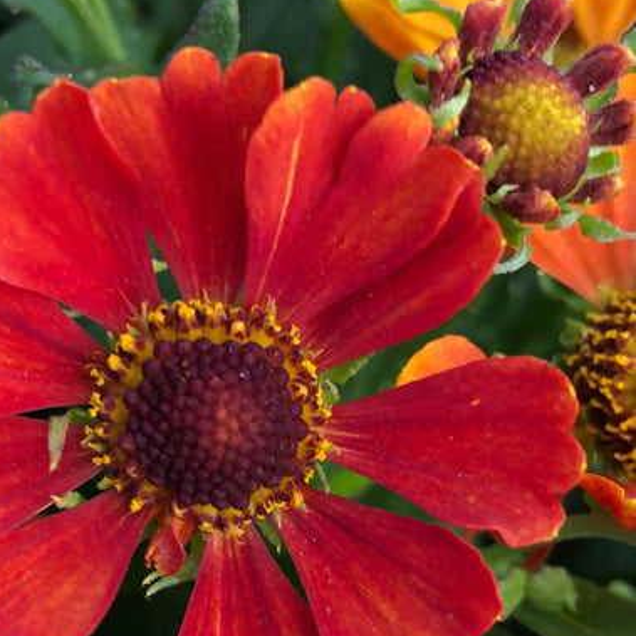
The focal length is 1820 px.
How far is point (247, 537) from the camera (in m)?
0.150
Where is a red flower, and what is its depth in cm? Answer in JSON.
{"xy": [202, 396], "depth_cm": 14.3}
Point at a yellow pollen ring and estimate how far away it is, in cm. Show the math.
Pixel: (217, 334)
Edges: (93, 395), (324, 422)
Size in pixels = sqrt((324 - 93)^2 + (422 - 395)^2) = 233 px
True size: about 1.9 cm
Depth = focal length * true size / size in pixels = 1820 * 1.9 / 233 = 14.8 cm
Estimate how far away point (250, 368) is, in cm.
14.5
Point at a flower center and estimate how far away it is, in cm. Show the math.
Pixel: (208, 413)
Edges: (94, 376), (323, 452)
Size in pixels = sqrt((323 - 94)^2 + (452 - 376)^2) = 241 px
True size: about 1.9 cm
Depth = focal length * true size / size in pixels = 1820 * 1.9 / 241 = 14.3 cm
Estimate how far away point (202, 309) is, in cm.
14.8
